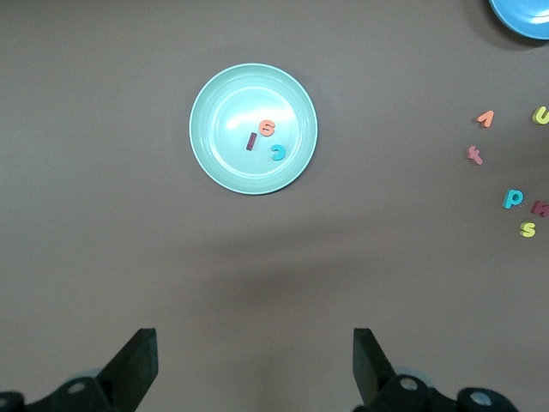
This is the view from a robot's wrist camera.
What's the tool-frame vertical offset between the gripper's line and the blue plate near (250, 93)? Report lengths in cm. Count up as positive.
21.1
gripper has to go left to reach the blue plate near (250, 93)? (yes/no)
Yes.
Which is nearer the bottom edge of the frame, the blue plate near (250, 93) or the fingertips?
The fingertips.
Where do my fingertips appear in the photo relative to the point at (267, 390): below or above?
Above.
